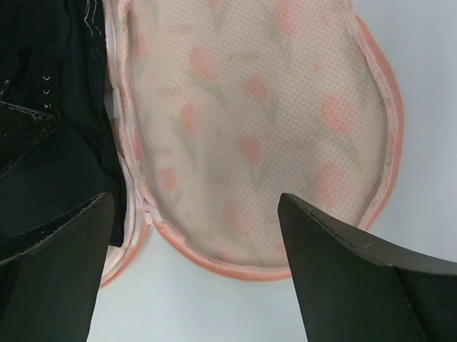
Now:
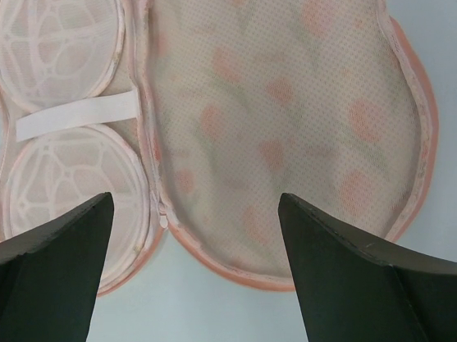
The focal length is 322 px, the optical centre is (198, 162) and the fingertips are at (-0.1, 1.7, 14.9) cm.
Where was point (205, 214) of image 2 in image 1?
[188, 210]
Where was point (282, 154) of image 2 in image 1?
[260, 149]
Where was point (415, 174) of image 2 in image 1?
[383, 163]
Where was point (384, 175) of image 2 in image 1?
[356, 165]
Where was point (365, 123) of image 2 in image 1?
[336, 116]
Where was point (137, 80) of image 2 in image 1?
[117, 81]
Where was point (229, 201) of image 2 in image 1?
[210, 196]
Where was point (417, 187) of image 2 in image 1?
[386, 175]
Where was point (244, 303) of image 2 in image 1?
[228, 295]
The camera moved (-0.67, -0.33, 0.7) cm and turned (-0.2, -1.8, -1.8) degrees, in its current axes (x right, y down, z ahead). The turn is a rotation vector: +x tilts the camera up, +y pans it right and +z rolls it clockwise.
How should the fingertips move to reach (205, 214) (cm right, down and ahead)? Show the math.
Same point in image 1: (188, 210)
Lens distortion: small
Without the rotation = (188, 210) rotated by (0.2, 1.8, 1.8) degrees = (197, 209)
Disparity in x = 197 − 205 = -8 px, too small to triangulate
Depth by eye ≈ 24.5 cm
Right of the camera = (x − centre x) × depth ÷ focal length = (205 − 198) × 24.5 ÷ 322 = 0.5 cm
Down from the camera = (y − centre y) × depth ÷ focal length = (214 − 162) × 24.5 ÷ 322 = 4.0 cm
From the fingertips = (right, down, depth) − fingertips = (0.5, 4.0, 24.5) − (-0.1, 1.7, 14.9) = (0.6, 2.3, 9.6) cm
Would the fingertips close on that exact spot? no
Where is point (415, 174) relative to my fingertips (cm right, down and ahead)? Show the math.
Same point in image 1: (383, 163)
Lens distortion: small
Without the rotation = (383, 163) rotated by (0.2, 1.8, 1.8) degrees = (397, 168)
Disparity in x = 397 − 415 = -18 px
Pixels from centre = 397 − 198 = 199 px
Depth = (focal length × move right − pixels from centre × move ahead) ÷ disparity = (322 × (-0.67) − 199 × 0.7) ÷ (-18) = (-215.74 − 139.3) ÷ (-18) = -355.04 ÷ (-18) = 19.7 cm
Right of the camera ≈ 13.5 cm
Down from the camera ≈ 0.7 cm
From the fingertips = (right, down, depth) − fingertips = (13.5, 0.7, 19.7) − (-0.1, 1.7, 14.9) = (13.6, -1.0, 4.8) cm
Would the fingertips close on that exact spot? no
